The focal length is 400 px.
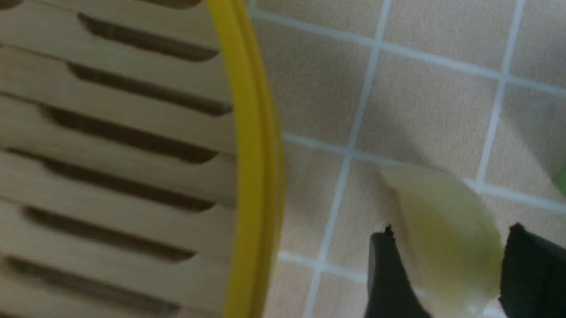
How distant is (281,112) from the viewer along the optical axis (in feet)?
0.518

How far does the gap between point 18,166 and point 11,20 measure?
0.049 m

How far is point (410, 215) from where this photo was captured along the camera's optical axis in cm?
14.9

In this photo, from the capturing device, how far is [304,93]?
0.159 meters

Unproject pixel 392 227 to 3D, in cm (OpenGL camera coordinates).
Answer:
(4.2, -2.4, -15.4)

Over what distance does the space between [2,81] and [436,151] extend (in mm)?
156

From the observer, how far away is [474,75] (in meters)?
0.159

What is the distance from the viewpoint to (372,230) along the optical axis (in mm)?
154

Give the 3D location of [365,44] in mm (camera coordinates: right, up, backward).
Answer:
(32, 48, -160)

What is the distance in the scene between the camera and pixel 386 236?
0.387 ft

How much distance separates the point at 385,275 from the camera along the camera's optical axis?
9.4 centimetres

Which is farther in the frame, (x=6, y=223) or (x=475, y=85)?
(x=475, y=85)

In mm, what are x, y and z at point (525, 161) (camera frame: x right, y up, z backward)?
(93, 1, -156)

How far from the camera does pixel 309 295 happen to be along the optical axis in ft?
0.496

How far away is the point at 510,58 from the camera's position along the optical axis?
0.159 metres

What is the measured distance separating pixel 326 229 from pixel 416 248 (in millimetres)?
34

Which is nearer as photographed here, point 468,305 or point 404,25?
point 468,305

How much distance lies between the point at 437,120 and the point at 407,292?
0.295 feet

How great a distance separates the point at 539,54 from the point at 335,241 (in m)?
0.110

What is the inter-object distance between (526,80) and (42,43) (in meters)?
0.178
